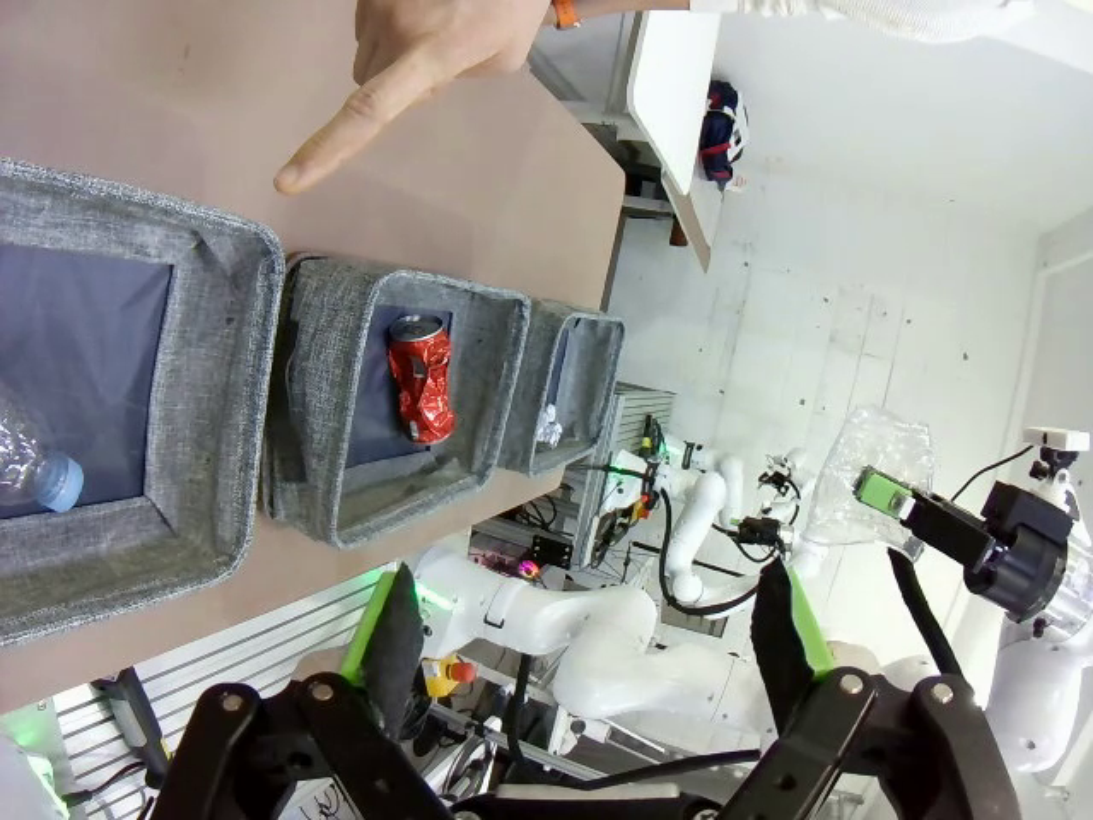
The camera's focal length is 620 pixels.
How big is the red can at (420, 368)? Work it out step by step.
Actual size ≈ 12.6 cm
Edges: (417, 316), (425, 442)
Size in the image = √((425 − 417)² + (442 − 316)²) = 126 px
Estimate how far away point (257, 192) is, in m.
0.388
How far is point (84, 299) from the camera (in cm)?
28.2
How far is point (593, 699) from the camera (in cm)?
83.1
